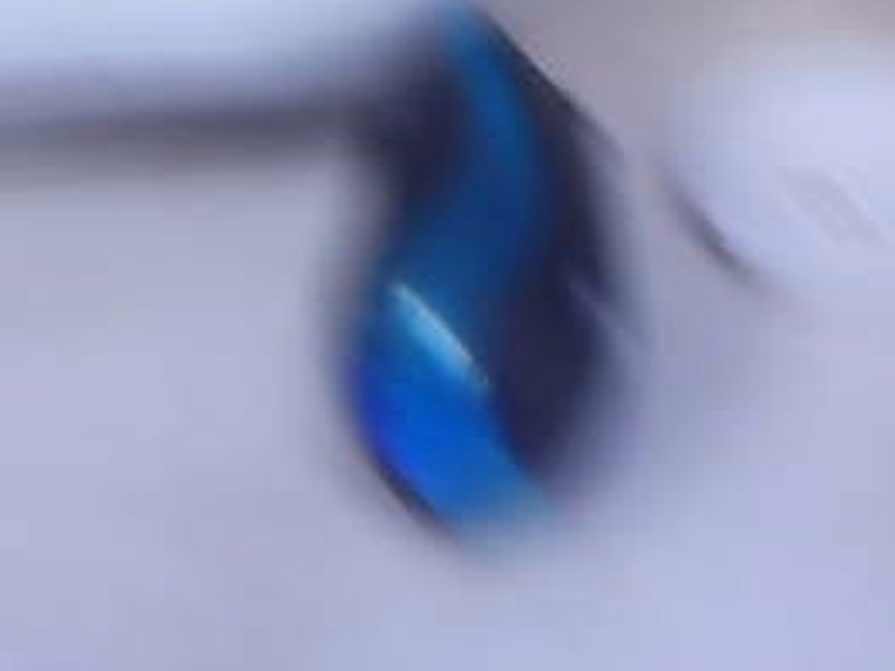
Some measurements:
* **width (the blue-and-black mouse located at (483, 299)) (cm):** 4.0
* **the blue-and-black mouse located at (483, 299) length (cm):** 8.6
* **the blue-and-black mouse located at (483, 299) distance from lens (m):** 0.241
